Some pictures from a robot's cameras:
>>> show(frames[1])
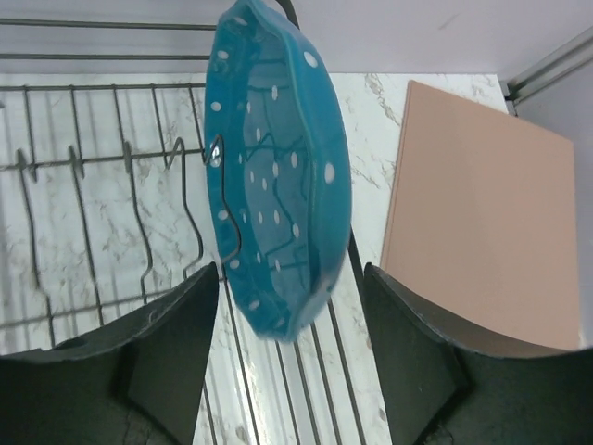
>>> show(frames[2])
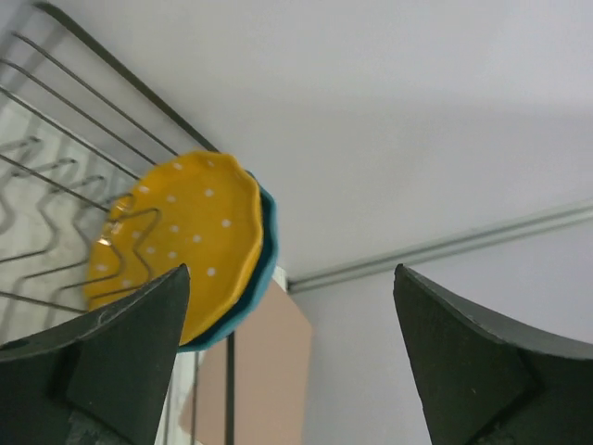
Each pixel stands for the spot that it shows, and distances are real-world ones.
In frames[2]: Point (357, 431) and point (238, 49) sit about 628 mm from each other.
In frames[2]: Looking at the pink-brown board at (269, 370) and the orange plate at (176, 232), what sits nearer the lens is the orange plate.
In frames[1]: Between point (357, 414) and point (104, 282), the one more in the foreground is point (104, 282).
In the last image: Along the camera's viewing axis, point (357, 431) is 633 mm out.
